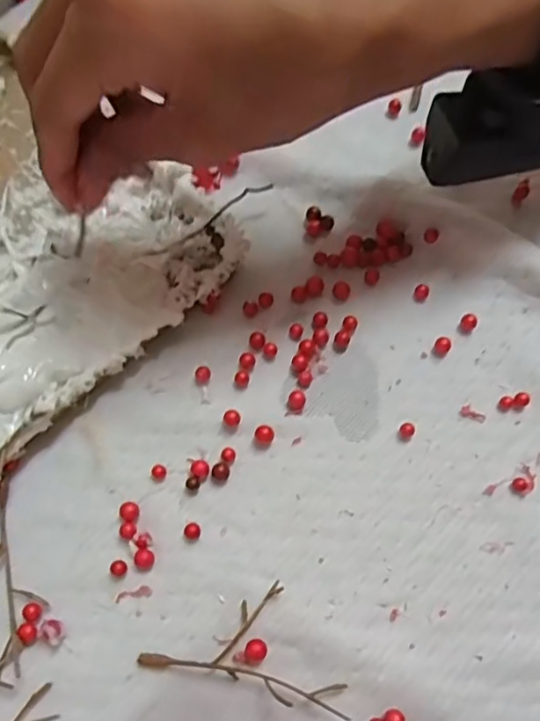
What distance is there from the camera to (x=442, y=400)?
26.3 centimetres

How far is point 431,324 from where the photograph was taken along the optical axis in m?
0.279

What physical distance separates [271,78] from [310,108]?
0.020 metres

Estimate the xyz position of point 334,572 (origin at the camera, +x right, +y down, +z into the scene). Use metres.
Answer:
(0.027, 0.090, 0.228)

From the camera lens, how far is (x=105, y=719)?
0.202 meters

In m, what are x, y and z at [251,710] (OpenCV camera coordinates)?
(-0.007, 0.137, 0.203)

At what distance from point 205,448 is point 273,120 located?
0.129m

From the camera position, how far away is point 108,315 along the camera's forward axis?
26.2 cm

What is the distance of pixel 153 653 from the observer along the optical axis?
21.1cm

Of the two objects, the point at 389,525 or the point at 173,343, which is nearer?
the point at 389,525

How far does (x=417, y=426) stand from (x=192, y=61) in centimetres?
16.5

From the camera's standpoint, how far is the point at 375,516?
0.239 m

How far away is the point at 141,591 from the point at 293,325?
137mm

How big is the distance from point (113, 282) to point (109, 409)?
2.30 inches

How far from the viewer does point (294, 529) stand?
9.28 inches

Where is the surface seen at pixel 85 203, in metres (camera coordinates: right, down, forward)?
(-0.072, -0.059, 0.236)

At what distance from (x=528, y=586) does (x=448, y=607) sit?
35 mm

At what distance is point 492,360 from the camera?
0.270 m

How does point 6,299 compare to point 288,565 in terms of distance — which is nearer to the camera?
point 288,565

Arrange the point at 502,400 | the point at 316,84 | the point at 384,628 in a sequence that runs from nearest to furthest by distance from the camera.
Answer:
the point at 316,84, the point at 384,628, the point at 502,400

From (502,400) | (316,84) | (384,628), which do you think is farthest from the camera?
(502,400)

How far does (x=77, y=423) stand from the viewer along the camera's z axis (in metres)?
0.255

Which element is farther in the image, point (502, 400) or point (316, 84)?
point (502, 400)
